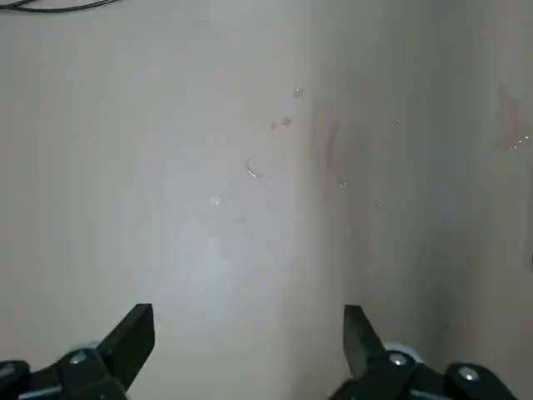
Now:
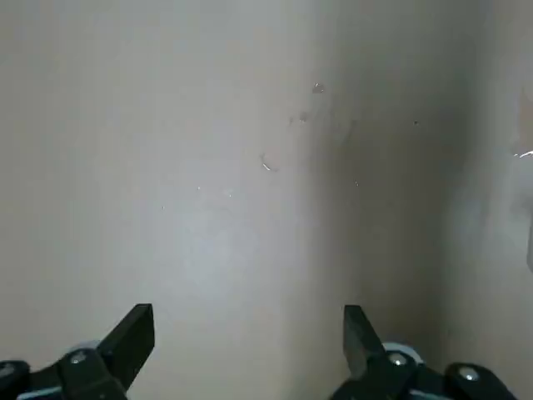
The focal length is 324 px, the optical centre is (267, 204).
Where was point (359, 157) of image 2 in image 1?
[344, 160]
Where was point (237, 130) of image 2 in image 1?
[222, 137]
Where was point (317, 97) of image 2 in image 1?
[299, 102]
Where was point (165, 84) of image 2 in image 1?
[150, 96]
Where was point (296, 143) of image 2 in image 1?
[281, 148]
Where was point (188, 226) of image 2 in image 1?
[178, 234]
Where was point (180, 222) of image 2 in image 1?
[170, 231]
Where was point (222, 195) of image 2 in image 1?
[210, 202]
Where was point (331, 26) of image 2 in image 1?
[309, 32]
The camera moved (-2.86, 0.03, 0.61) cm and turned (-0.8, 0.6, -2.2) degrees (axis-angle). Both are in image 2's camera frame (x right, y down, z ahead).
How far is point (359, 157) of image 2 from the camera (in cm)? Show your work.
Same point in image 1: (344, 160)
Lens distortion: small
With the camera's turn undone = (344, 160) rotated by (0.8, -0.6, 2.2) degrees = (342, 158)
Disparity in x = 342 - 359 = -17 px
Pixels from centre = 342 - 267 = 75 px
Depth = (focal length × move right - pixels from centre × move ahead) / disparity = (324 × (-2.86) - 75 × 0.61) / (-17) = (-926.64 - 45.75) / (-17) = -972.39 / (-17) = 57.2 cm
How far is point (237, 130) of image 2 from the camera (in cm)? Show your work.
Same point in image 1: (222, 137)
Lens distortion: small
With the camera's turn undone = (222, 137) rotated by (0.8, -0.6, 2.2) degrees = (221, 130)
Disparity in x = 221 - 237 = -16 px
Pixels from centre = 221 - 267 = -46 px
Depth = (focal length × move right - pixels from centre × move ahead) / disparity = (324 × (-2.86) - (-46) × 0.61) / (-16) = (-926.64 - (-28.06)) / (-16) = -898.58 / (-16) = 56.2 cm
